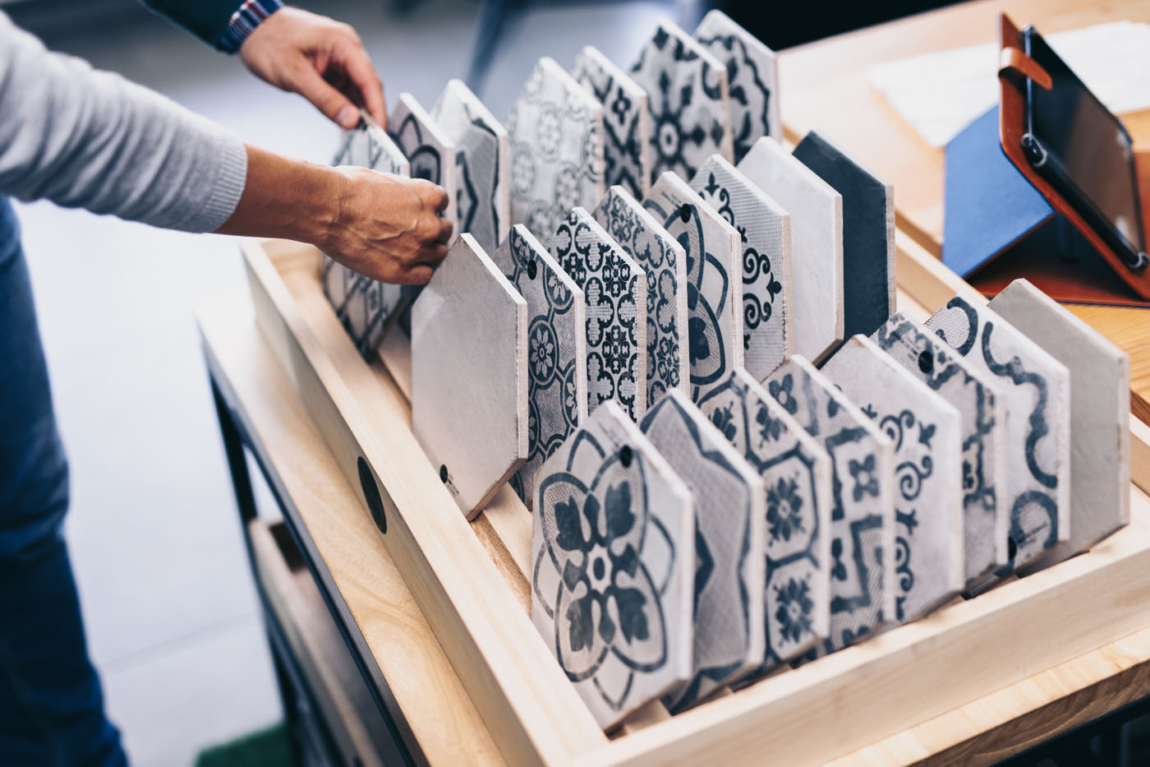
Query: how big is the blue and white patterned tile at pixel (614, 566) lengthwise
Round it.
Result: 0.22 meters, roughly.
